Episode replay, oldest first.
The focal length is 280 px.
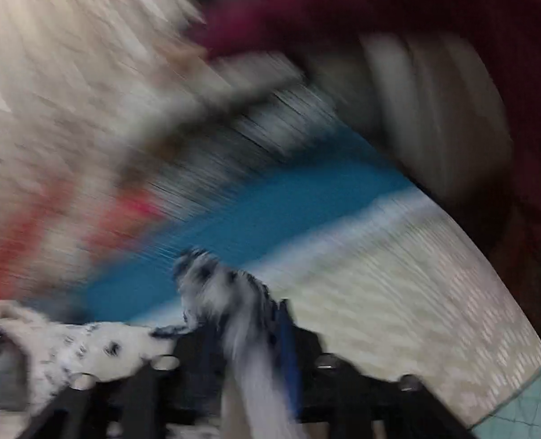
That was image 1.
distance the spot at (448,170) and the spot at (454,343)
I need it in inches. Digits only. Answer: 17.0
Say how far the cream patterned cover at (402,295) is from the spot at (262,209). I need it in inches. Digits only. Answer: 12.6
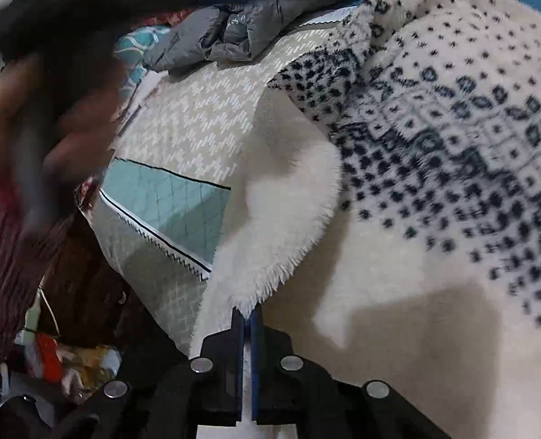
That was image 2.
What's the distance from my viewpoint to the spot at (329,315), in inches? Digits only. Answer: 6.9
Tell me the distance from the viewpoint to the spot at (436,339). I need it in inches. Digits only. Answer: 5.2
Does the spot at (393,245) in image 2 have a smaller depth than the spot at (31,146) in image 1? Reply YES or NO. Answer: YES.
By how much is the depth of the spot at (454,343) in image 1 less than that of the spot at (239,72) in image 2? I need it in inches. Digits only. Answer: 7.1
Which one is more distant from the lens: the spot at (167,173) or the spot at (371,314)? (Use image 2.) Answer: spot at (167,173)
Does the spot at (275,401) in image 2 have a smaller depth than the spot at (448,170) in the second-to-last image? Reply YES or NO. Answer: YES.
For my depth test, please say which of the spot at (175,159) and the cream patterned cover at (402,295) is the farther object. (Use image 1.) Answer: spot at (175,159)
